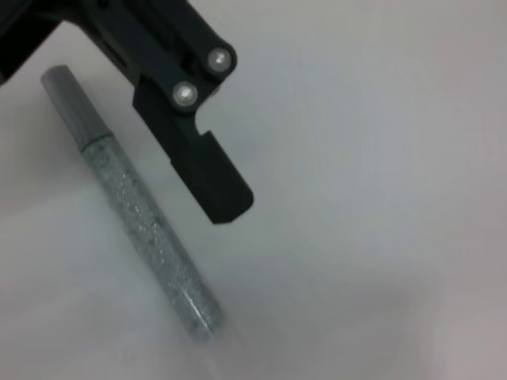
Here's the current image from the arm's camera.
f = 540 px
In the real world, the longest dimension of the silver glitter pen is about 11.2 cm.
The silver glitter pen measures 1.4 cm across.
